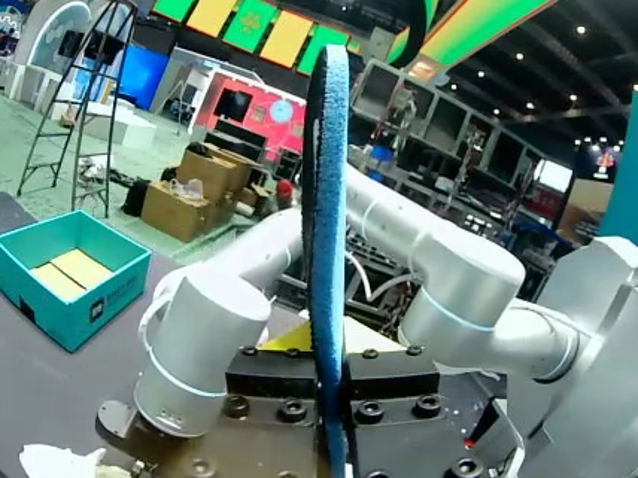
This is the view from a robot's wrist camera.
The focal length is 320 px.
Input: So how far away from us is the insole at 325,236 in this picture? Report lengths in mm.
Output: 89 millimeters or so.
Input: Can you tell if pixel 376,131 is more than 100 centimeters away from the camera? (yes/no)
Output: yes
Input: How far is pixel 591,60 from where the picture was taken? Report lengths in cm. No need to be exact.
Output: 344 centimeters, roughly.
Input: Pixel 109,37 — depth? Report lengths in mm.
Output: 1655 millimeters or so.
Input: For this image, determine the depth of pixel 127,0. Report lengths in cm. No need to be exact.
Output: Looks like 158 centimeters.
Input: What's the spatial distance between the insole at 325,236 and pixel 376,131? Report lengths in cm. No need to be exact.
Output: approx 239 centimeters
